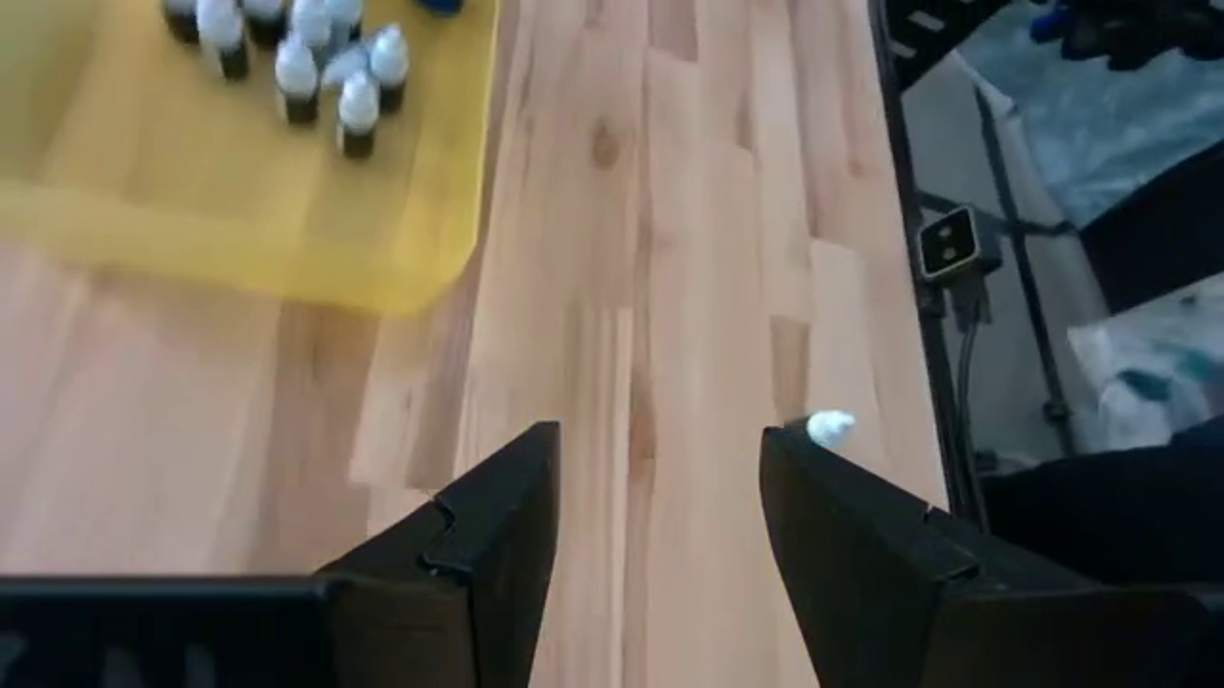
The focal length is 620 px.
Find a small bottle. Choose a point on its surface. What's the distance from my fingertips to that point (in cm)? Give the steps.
Where the fingertips would meet: at (674, 457), depth ≈ 11.0 cm
Small bottle: at (358, 96), depth ≈ 28.5 cm
Ahead = object depth - fingertip depth = 28.5 - 11.0 = 17.5 cm
Right of the fingertips ≈ -13.0 cm
Down from the fingertips ≈ -13.7 cm
Straight-line distance = sqrt(ahead^2 + right^2 + down^2) = sqrt(17.5^2 + (-13.0)^2 + (-13.7)^2) = 25.7 cm
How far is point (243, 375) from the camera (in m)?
0.264
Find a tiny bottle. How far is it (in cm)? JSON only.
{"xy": [389, 54], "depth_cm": 30.0}
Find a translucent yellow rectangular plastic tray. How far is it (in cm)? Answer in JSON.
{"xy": [163, 182], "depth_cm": 27.6}
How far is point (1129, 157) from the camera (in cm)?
204.5
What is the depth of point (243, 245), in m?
0.251
